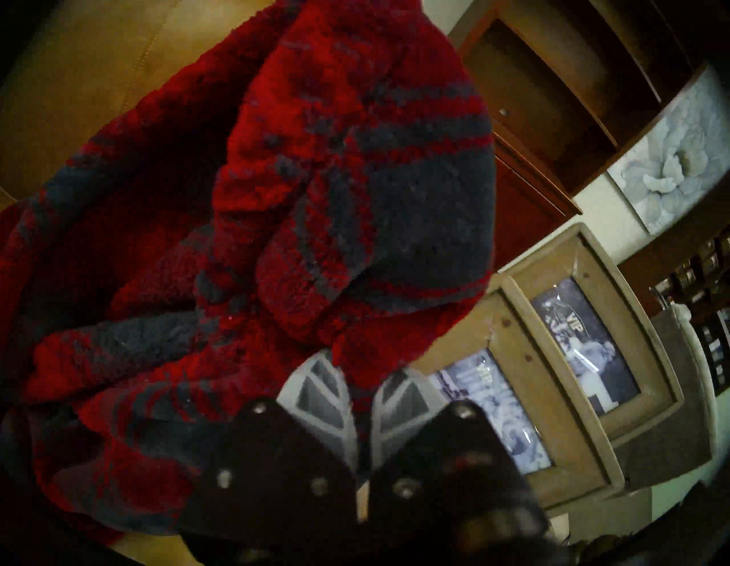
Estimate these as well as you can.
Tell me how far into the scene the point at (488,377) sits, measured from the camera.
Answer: 31.9 centimetres
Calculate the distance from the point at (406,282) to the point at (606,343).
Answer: 50.9 centimetres
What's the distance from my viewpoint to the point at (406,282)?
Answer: 9.6 centimetres
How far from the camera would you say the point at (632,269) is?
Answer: 176.7 centimetres
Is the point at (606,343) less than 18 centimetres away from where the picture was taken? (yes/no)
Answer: no
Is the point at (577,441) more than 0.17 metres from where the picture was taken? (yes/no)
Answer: yes
